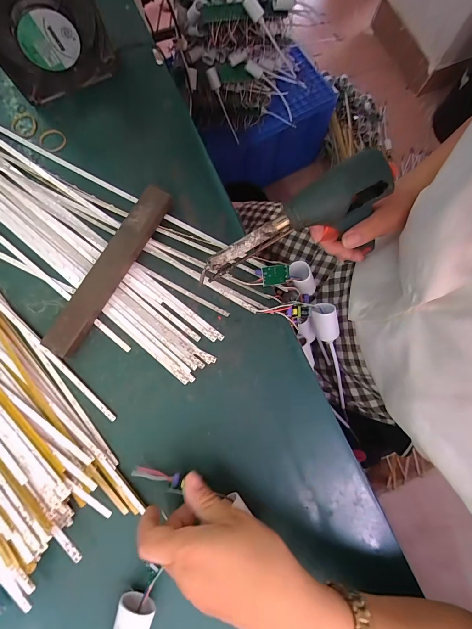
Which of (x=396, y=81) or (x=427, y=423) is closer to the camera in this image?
(x=427, y=423)

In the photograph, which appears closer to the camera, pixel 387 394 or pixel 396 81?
pixel 387 394

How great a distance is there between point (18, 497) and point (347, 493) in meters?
0.312

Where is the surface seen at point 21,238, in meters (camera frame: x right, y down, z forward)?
(-0.246, -0.088, 0.354)

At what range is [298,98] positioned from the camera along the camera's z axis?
92.8cm

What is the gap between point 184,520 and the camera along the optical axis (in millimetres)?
284

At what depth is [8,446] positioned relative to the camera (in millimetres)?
288

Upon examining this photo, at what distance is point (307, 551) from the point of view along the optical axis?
0.294 metres

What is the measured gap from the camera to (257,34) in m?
0.716

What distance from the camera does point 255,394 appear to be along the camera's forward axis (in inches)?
13.04

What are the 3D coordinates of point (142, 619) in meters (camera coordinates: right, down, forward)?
(-0.081, 0.264, 0.266)

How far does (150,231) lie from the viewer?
347mm

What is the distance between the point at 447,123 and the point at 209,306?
1.408 meters

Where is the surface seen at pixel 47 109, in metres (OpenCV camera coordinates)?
(-0.237, -0.258, 0.387)

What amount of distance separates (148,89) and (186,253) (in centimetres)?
23.0

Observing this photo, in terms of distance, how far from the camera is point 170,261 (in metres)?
0.348

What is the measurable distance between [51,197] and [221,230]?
0.669 feet

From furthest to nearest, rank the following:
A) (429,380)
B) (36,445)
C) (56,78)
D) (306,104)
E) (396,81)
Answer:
1. (396,81)
2. (306,104)
3. (56,78)
4. (36,445)
5. (429,380)

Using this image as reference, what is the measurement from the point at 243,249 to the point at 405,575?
343 mm

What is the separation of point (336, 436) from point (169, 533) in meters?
0.185

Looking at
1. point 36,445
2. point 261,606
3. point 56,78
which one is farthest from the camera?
point 56,78

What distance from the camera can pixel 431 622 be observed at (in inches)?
9.67

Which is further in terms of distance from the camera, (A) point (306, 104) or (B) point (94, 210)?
(A) point (306, 104)
